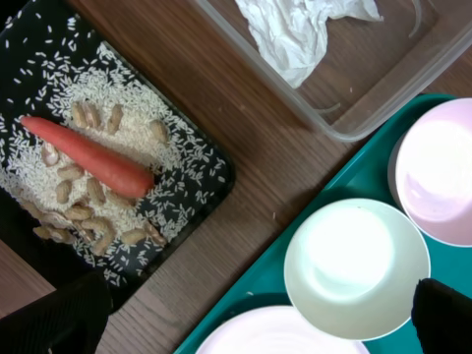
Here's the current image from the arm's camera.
Operator: Robot, how far are your fingertips from the white bowl at (356, 266)?
Robot: 225 millimeters.
Operator: Robot, how far are your fingertips from the pink plate at (268, 330)?
Robot: 239 millimeters.
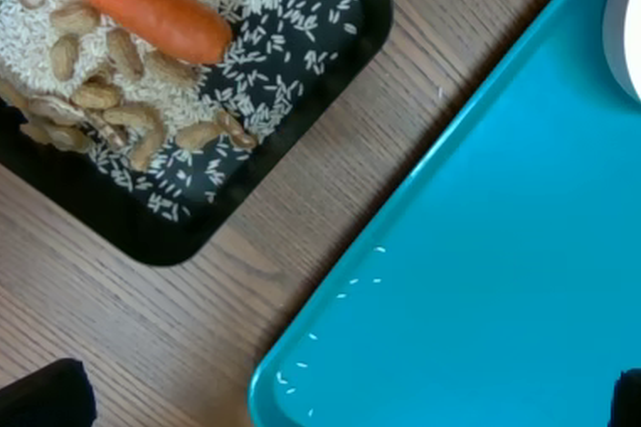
Operator: Robot, how far are your fingertips from the teal tray at (584, 247)?
Robot: 283 millimeters.
Operator: Robot, how far are your fingertips from the carrot at (155, 10)?
Robot: 221 millimeters.
